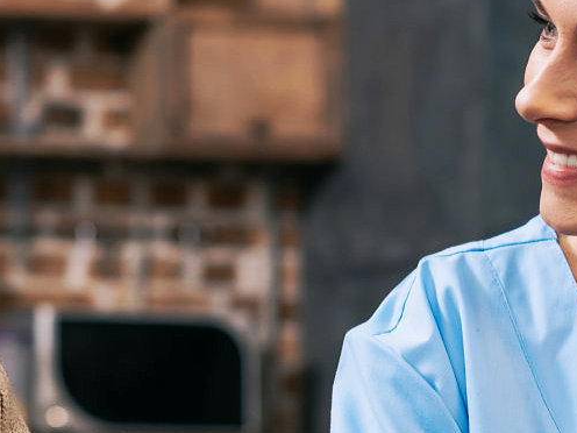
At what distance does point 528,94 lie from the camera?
4.60 ft

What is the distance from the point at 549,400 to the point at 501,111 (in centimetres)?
206

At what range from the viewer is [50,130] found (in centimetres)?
450

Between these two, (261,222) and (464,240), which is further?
(261,222)

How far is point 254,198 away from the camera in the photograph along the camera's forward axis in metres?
4.64

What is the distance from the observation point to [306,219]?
4.66 meters

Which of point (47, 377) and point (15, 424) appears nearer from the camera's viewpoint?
point (15, 424)

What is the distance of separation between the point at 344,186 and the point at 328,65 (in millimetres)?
305

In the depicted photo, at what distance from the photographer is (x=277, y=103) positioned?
4318 millimetres

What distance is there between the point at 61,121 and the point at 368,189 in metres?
0.88

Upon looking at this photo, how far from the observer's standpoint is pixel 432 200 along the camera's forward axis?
3715 mm

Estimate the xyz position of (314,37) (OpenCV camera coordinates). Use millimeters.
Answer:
(63, -445, 4337)

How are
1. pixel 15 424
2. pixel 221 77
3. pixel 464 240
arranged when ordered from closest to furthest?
1. pixel 15 424
2. pixel 464 240
3. pixel 221 77

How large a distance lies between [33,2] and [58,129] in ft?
1.27

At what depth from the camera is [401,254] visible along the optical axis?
3911 millimetres

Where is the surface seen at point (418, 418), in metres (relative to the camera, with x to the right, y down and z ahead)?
(0.10, 0.16, 1.42)

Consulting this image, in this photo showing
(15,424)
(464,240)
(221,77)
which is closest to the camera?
(15,424)

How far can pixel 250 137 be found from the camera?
14.1ft

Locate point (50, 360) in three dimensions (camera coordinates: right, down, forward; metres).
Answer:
(-0.56, 0.34, 4.03)

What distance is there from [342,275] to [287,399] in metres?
0.52

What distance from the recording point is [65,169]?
451 cm

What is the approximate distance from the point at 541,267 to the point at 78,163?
311 centimetres
